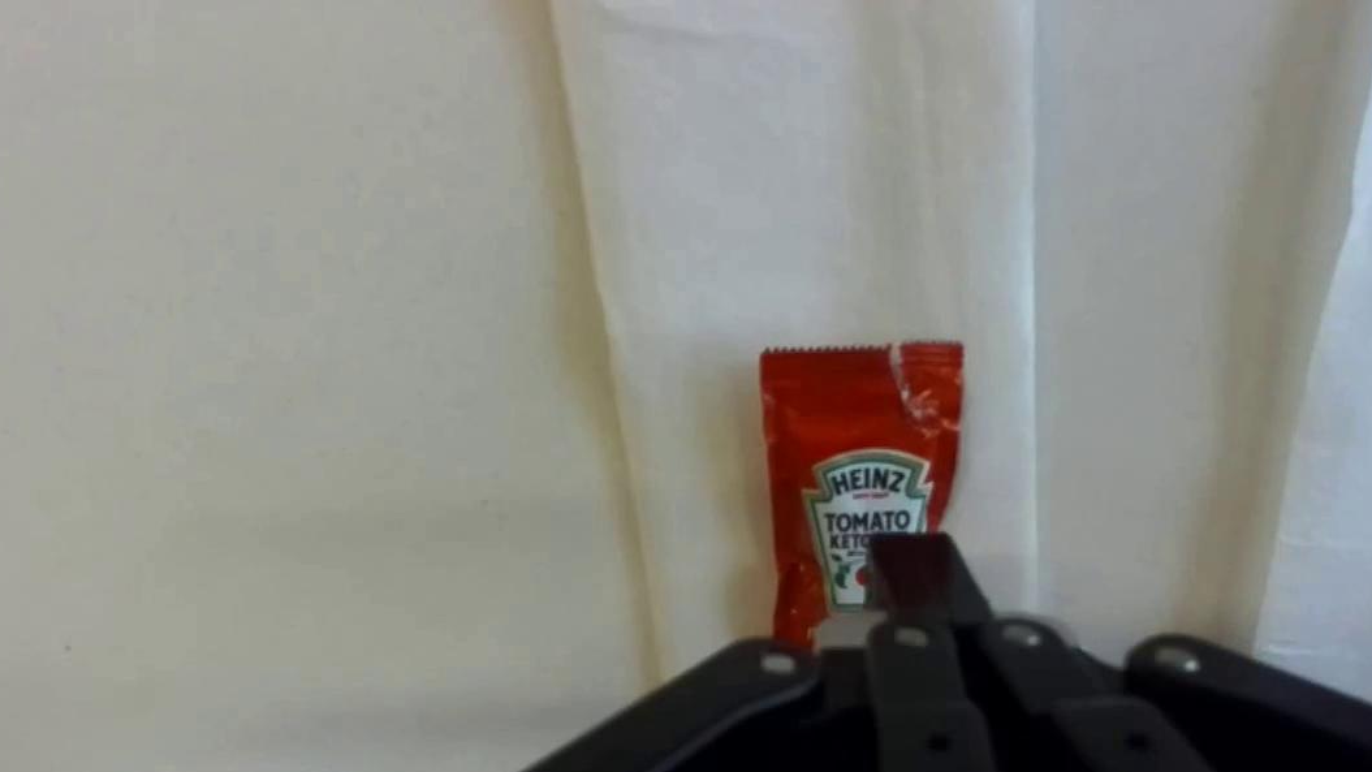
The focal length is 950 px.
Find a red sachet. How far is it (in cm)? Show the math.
Location: (850, 435)
Edge pixels: (769, 498), (951, 489)
Size in pixels = sqrt((951 - 769)**2 + (498 - 489)**2) = 182 px
True size ~ 3.6 cm
Depth = focal length * true size / size in pixels = 950 * 3.6 / 182 = 18.8 cm
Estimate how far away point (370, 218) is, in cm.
17.9
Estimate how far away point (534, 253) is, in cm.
18.1
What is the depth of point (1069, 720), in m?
0.10
